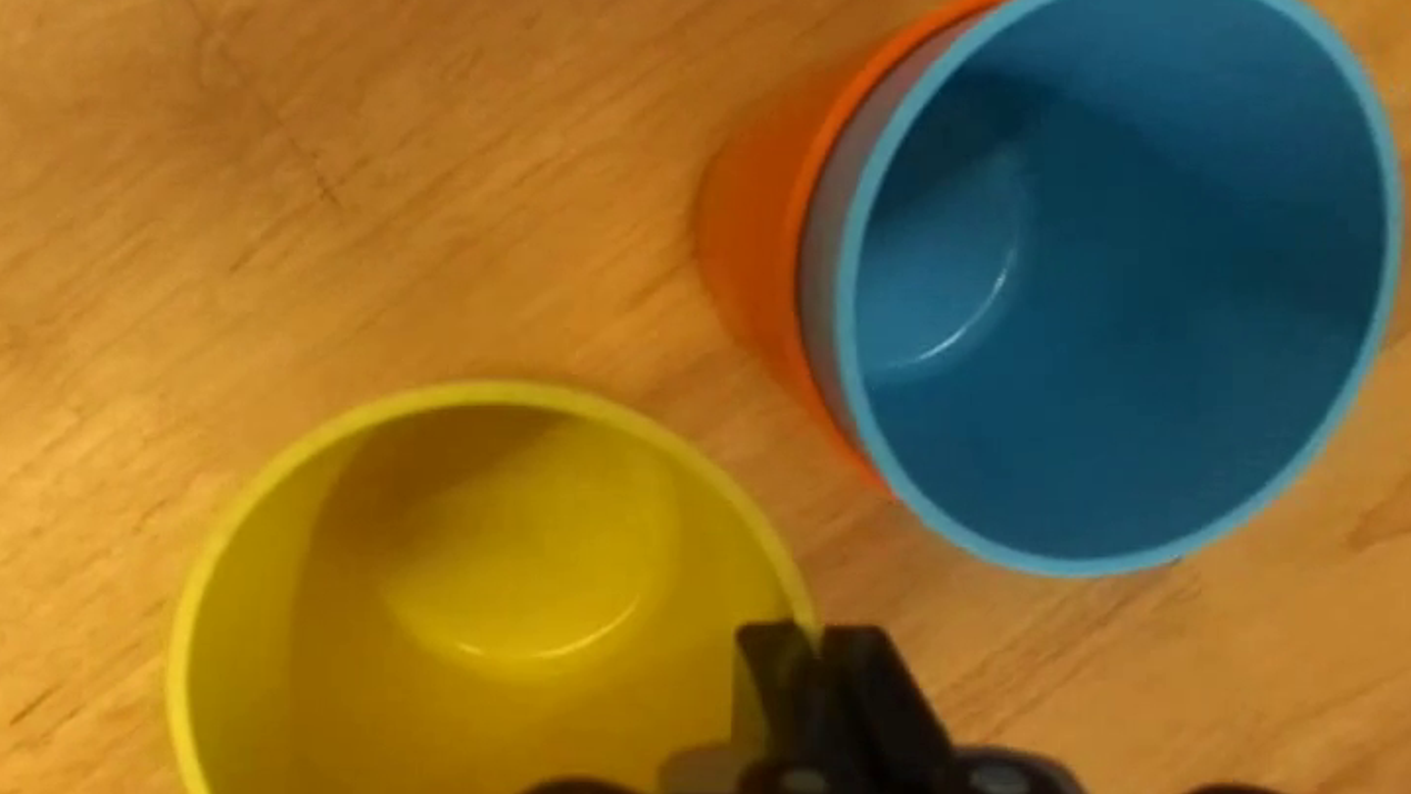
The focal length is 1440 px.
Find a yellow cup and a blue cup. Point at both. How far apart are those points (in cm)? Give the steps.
Yellow cup: at (486, 569), depth ≈ 25.5 cm
Blue cup: at (1096, 275), depth ≈ 24.6 cm
Offset across the image ≈ 11.6 cm
Depth offset = 25.5 - 24.6 = 0.9 cm
Straight-line distance = √(offset across the image² + depth offset²) = √(11.6² + 0.9²) = 11.6 cm
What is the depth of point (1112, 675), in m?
0.325
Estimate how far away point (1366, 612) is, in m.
0.332
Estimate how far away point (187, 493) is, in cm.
27.7
